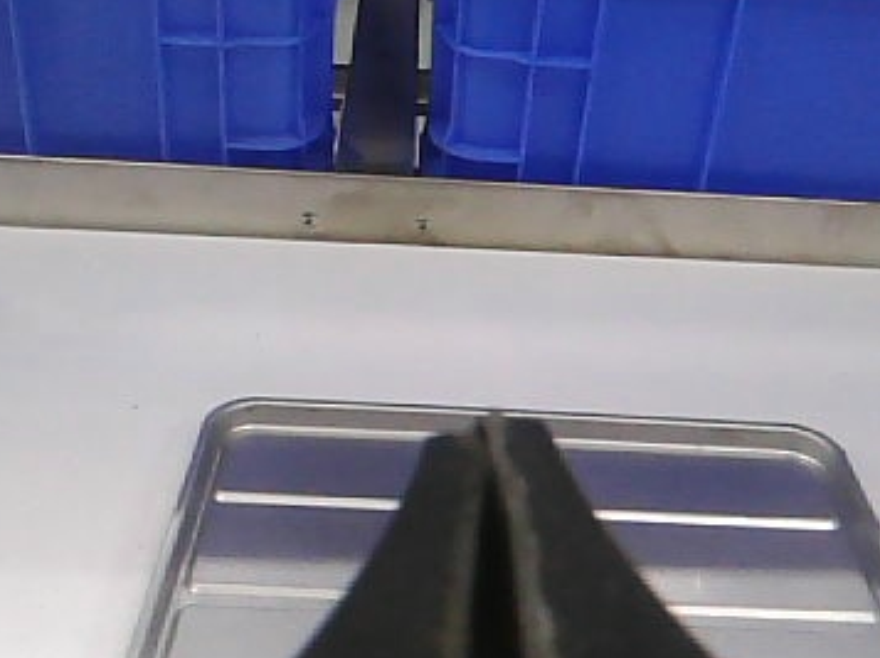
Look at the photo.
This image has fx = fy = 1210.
The forward offset of the tray at column 215, row 484 from the gripper's fingertips along the tool axis is 26.0 cm.
Horizontally, the tray at column 215, row 484 is offset from the gripper to the left.
